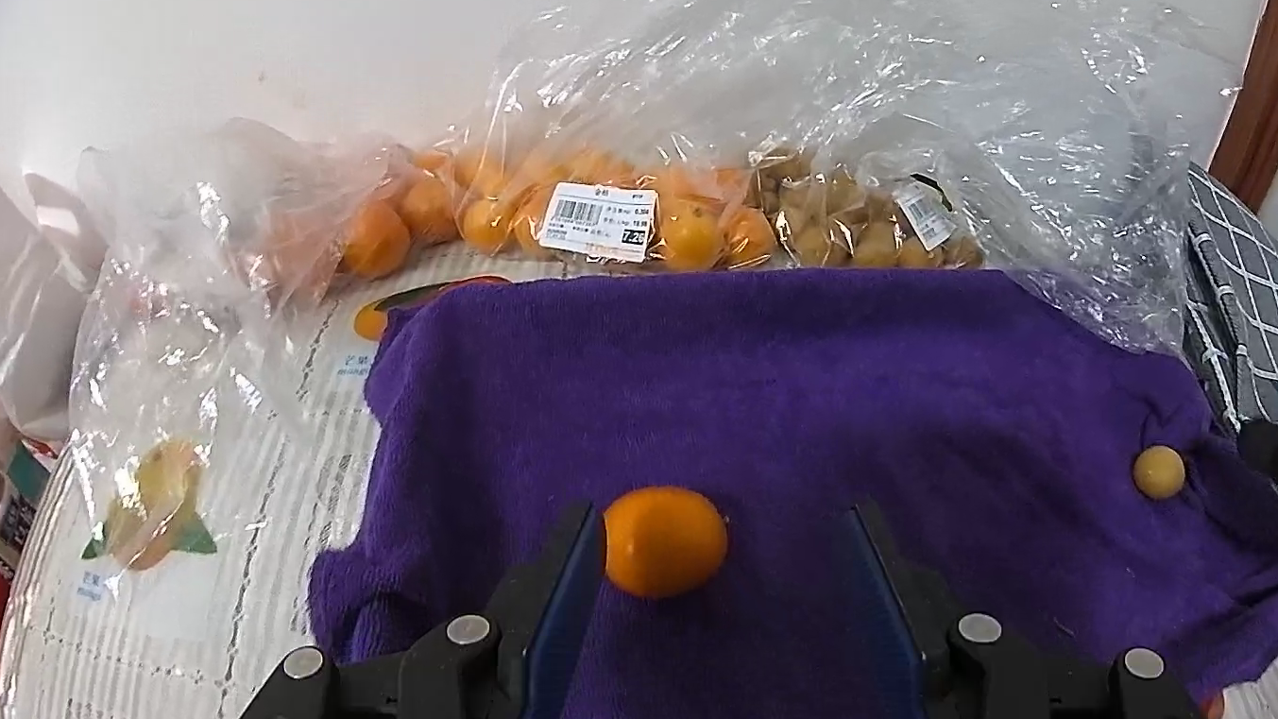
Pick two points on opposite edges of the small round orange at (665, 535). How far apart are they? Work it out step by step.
Real size ≈ 3.1 cm
Edges: (664, 486), (667, 596)
Size in pixels = √((667 − 664)² + (596 − 486)²) = 110 px
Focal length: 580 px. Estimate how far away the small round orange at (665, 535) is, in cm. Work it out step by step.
Distance from the camera = focal length × real size / size in pixels = 580 × 3.1 / 110 = 16.3 cm
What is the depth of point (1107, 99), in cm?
19.9
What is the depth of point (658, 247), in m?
0.277
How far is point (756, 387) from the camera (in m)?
0.232
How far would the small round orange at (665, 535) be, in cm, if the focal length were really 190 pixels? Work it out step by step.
Distance from the camera = focal length × real size / size in pixels = 190 × 3.1 / 110 = 5.4 cm
